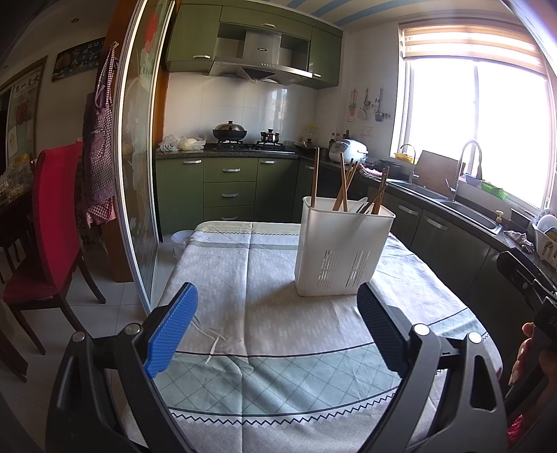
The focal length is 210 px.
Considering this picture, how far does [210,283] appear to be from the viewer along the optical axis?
14.05 inches

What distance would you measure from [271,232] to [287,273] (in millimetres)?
174

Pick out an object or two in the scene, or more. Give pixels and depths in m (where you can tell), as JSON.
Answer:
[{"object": "white plastic utensil holder", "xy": [343, 251], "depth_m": 0.314}, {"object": "white bin", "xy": [179, 240], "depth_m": 1.521}, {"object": "pale spoon", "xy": [360, 205]}, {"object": "wok", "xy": [230, 132], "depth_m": 1.730}, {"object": "cloth-covered table", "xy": [265, 307], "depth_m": 0.323}, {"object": "sliding glass door", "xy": [139, 167]}]

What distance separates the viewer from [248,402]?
176 millimetres

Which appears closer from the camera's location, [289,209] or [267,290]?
[267,290]

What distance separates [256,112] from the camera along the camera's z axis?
2082mm

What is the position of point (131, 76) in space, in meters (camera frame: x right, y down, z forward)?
(-0.668, -0.697, 0.625)

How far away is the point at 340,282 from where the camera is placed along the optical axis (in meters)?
0.343

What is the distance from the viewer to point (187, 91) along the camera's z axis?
1708 millimetres

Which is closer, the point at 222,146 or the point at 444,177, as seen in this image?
the point at 444,177

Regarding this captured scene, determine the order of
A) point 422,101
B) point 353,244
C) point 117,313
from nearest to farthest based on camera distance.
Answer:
point 353,244
point 117,313
point 422,101

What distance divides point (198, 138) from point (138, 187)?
1.054m

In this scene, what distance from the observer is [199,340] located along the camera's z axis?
0.247 meters

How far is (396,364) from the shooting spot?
0.203ft

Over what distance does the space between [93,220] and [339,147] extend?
184.6 centimetres

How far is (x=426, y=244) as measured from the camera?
2.810 feet

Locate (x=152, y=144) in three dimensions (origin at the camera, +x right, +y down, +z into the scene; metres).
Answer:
(-0.959, -0.643, 1.361)

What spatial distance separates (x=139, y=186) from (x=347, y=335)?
1283 mm
